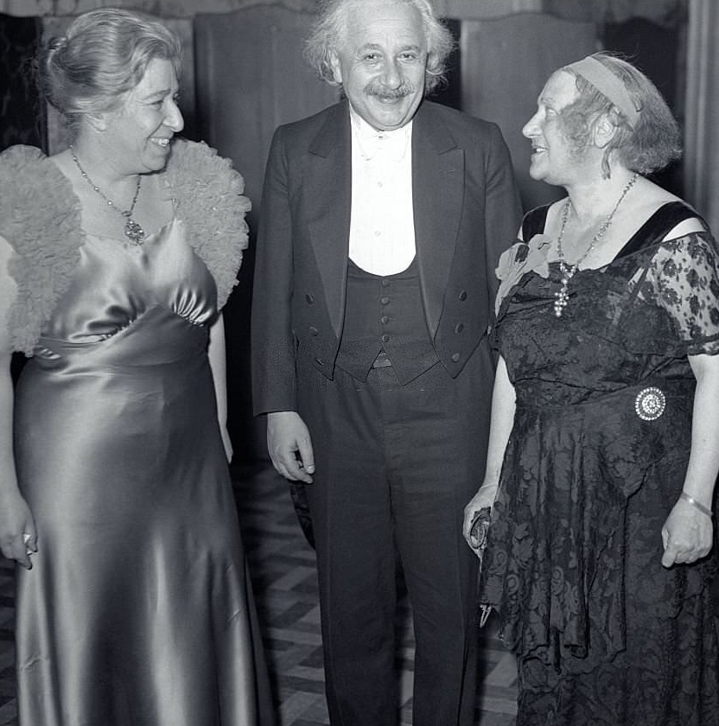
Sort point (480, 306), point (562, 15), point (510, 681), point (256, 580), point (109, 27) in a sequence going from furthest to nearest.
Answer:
1. point (562, 15)
2. point (256, 580)
3. point (510, 681)
4. point (480, 306)
5. point (109, 27)

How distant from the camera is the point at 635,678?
2.15m

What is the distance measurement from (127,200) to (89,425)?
1.43 feet

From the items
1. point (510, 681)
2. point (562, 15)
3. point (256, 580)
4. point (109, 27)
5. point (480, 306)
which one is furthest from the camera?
point (562, 15)

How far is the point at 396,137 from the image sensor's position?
2362mm

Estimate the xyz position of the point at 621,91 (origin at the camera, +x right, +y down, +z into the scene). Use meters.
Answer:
(0.46, -0.48, 2.02)

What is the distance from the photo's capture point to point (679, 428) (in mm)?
2091

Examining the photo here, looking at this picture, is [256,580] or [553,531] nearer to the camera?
[553,531]

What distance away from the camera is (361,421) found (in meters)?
2.37

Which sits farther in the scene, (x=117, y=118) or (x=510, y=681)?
(x=510, y=681)

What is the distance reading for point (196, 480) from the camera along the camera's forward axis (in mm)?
2301

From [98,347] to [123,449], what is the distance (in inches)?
8.1

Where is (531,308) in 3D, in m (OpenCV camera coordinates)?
(0.32, -0.10, 2.12)

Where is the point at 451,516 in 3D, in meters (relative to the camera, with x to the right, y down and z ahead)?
(0.19, 0.32, 2.40)

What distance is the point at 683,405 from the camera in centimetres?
209

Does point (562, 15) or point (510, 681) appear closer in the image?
point (510, 681)

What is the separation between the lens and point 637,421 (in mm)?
2071

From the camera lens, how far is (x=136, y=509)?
87.6 inches

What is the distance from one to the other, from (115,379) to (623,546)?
1.00 m

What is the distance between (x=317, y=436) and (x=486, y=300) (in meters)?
0.46

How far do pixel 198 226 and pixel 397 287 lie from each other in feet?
1.37

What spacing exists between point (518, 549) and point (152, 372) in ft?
2.56

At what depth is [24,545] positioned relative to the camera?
2.13m
